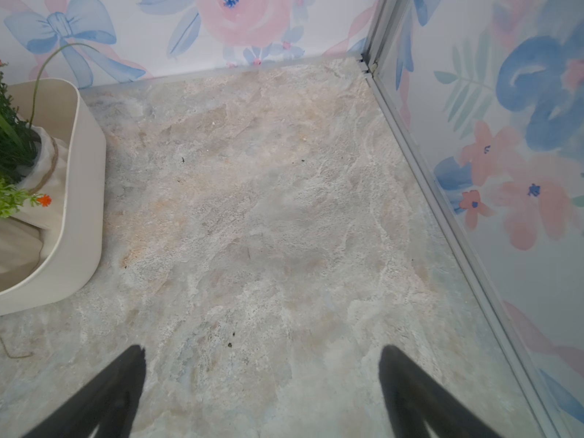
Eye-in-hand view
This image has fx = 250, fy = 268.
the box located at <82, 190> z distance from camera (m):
0.25
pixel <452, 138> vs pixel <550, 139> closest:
pixel <550, 139>
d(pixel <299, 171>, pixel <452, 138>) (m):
0.24
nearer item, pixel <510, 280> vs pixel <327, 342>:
pixel <327, 342>
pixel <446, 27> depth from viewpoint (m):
0.37
